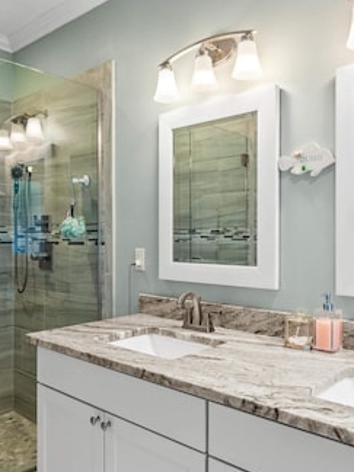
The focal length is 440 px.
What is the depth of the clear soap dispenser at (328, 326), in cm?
140.3
